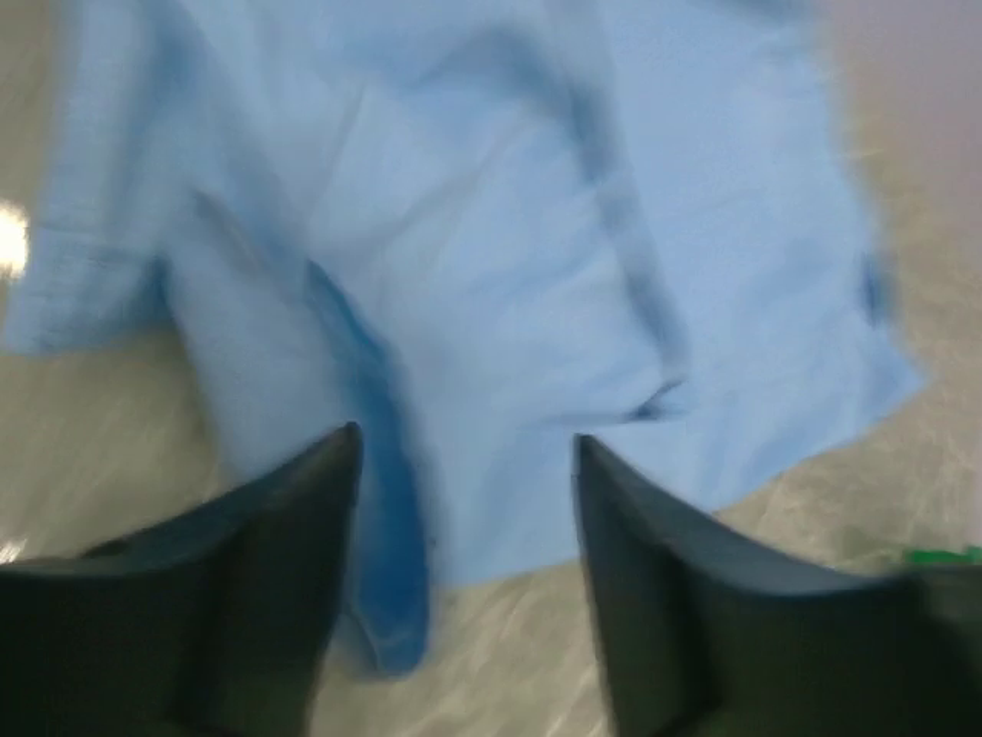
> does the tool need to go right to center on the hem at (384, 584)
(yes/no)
No
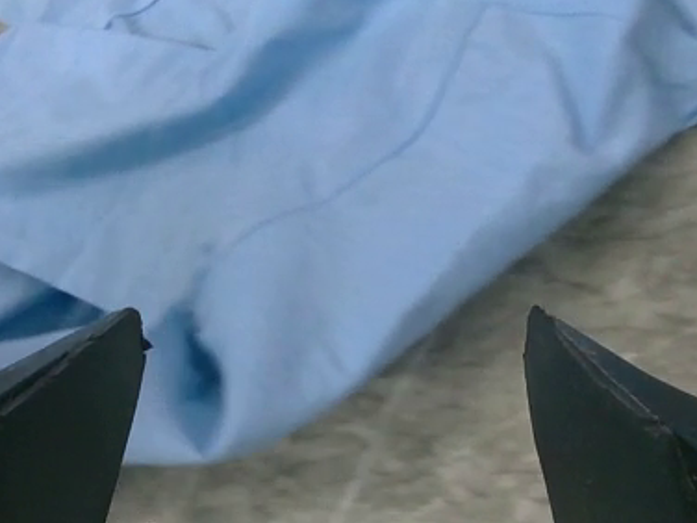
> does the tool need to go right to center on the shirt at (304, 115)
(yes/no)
No
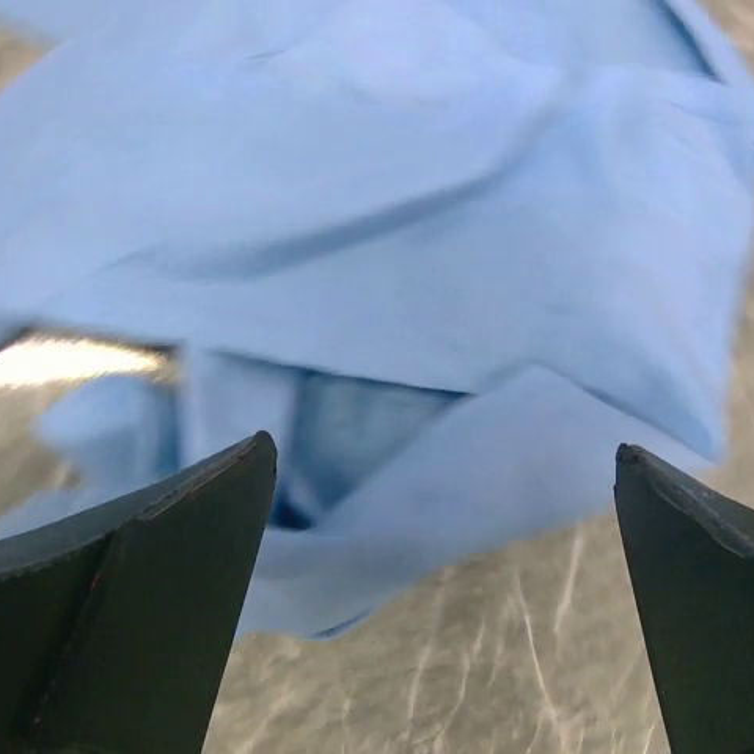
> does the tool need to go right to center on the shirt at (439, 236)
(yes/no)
No
